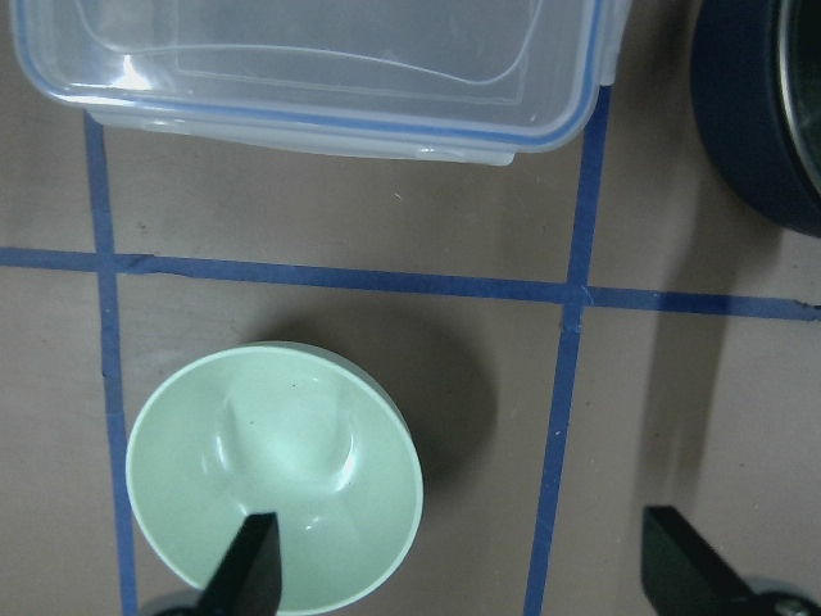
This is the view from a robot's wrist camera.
In this image, is the green bowl seen at (277, 474) less than 46 cm from the tips of the fingers?
yes
